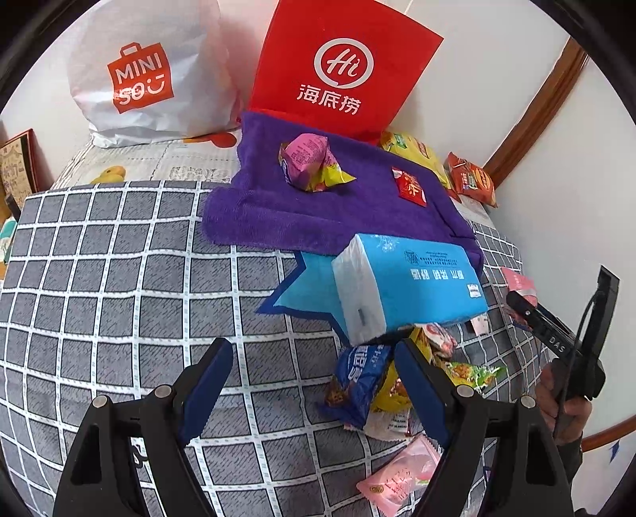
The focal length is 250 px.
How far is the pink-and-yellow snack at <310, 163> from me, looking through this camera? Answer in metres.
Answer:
0.230 metres
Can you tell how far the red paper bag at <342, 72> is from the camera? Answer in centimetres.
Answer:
25.3 centimetres
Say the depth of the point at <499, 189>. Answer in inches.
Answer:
22.2 inches
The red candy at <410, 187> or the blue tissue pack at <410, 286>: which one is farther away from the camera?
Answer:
the red candy
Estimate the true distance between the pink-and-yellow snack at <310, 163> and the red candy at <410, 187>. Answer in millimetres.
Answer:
199 millimetres
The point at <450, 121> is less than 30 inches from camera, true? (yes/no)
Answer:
yes
